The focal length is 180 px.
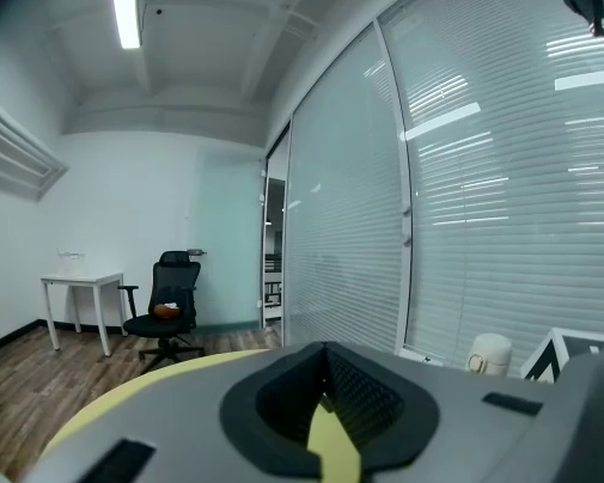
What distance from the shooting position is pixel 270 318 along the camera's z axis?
233.1 cm

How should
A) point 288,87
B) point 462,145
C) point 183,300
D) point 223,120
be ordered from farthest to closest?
point 223,120 > point 288,87 > point 183,300 > point 462,145

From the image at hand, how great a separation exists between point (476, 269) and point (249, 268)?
7.094ft

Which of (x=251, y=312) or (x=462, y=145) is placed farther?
(x=251, y=312)

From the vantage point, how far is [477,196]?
0.324 m

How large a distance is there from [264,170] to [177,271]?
158.3 cm

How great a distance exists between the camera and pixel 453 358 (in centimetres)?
32.6

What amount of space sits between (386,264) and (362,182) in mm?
351

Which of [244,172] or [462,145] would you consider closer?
[462,145]

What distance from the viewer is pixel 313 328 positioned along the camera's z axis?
0.979 metres

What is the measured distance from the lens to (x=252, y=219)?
87.26 inches

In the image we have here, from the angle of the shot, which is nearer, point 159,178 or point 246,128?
point 159,178

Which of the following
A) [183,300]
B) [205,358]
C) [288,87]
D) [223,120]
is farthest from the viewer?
[223,120]

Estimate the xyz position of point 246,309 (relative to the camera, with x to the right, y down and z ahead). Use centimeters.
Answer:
(-69.9, 83.4, 213.7)

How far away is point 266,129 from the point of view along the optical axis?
91.77 inches

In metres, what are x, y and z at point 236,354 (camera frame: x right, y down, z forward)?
(-0.208, 0.341, 0.483)

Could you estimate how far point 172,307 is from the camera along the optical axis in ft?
4.483

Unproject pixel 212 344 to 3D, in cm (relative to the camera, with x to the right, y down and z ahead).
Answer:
(-97.6, 107.6, 166.4)

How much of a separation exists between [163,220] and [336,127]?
1992 millimetres

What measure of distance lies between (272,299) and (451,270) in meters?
2.275

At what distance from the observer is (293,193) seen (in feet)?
4.390

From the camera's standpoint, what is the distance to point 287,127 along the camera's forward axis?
167.4cm

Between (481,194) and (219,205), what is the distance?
226.4 centimetres
